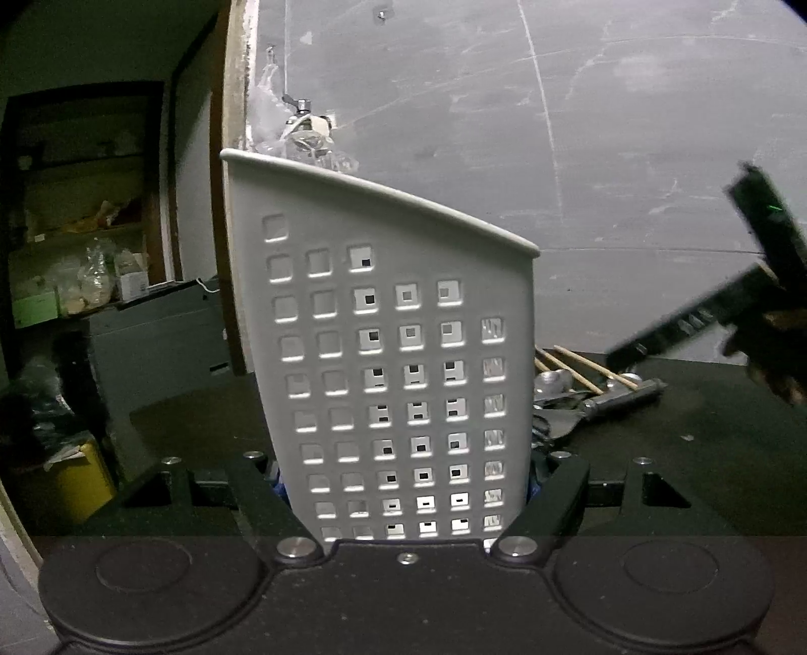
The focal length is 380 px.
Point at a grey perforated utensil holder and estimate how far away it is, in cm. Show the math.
Pixel: (388, 308)
Edge pixels: (250, 346), (532, 346)
Apparent size = 532 − 250 = 282 px
True size ≈ 7.2 cm
Distance from the camera = focal length × true size / apparent size = 380 × 7.2 / 282 = 9.7 cm
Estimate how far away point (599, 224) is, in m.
0.434
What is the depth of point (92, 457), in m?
1.039
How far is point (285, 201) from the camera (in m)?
0.083
